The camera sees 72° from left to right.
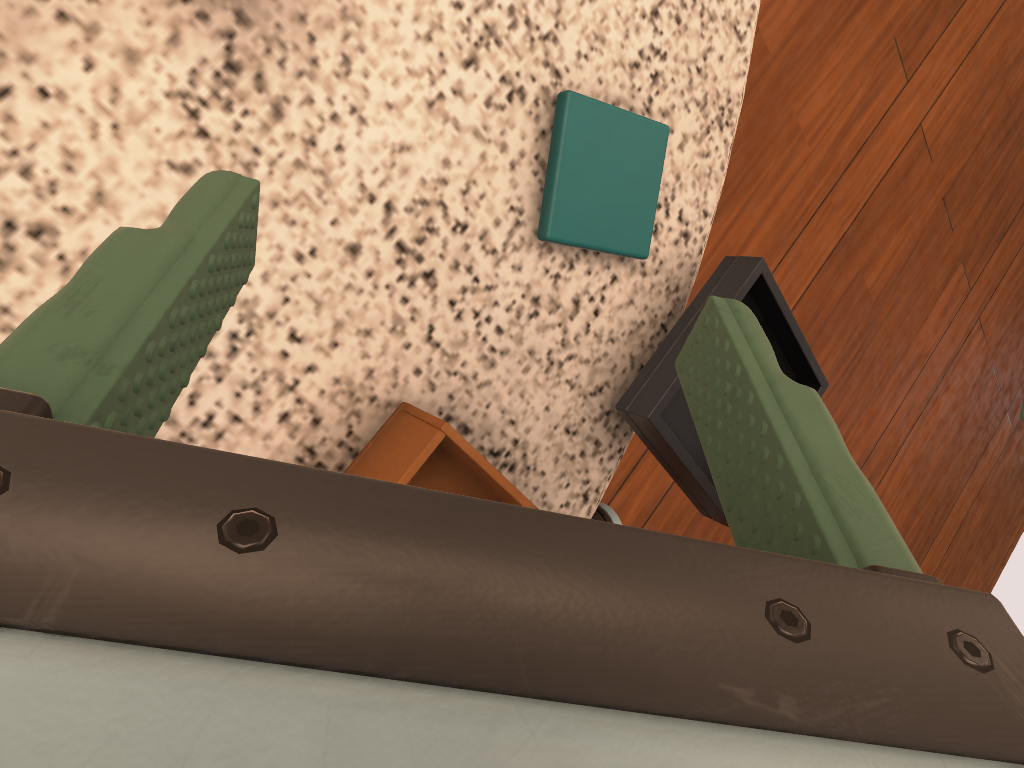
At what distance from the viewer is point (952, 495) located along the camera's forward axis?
8.684ft

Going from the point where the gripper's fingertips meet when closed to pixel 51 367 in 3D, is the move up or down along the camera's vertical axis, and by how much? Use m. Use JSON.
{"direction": "down", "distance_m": 0.021}

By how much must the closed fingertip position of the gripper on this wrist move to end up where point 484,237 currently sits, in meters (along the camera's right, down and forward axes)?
(-0.010, -0.059, 0.238)

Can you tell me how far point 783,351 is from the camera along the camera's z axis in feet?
1.748

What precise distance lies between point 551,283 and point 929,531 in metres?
2.726

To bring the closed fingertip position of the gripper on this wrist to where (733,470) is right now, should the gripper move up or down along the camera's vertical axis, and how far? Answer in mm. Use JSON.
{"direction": "down", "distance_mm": 38}

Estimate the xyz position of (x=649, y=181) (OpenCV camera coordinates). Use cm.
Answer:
(8.5, -12.6, 43.4)

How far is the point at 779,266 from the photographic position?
1779 millimetres

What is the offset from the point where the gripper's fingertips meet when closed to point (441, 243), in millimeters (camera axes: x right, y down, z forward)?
(-32, -53, 224)

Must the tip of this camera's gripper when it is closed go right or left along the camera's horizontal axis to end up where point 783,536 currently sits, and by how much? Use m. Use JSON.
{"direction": "right", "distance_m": 0.048}

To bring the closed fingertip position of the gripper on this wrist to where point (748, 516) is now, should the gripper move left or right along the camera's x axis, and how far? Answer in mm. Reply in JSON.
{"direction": "right", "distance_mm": 46}

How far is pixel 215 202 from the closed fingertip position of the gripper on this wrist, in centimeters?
5.5

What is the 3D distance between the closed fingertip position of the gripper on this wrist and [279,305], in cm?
21.1

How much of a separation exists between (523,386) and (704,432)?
285mm

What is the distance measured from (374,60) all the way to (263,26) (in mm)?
52

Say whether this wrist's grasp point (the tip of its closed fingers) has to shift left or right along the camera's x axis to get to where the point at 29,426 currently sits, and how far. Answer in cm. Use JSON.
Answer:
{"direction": "left", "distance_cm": 3.6}

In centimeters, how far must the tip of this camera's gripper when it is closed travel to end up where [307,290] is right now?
21.1

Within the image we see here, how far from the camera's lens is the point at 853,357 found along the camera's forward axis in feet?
6.764

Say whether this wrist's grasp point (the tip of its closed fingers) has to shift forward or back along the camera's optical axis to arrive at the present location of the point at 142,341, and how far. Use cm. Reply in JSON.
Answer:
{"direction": "back", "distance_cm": 5.9}

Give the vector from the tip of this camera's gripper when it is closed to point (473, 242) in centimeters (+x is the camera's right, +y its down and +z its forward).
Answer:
(-1.6, -5.6, 23.5)
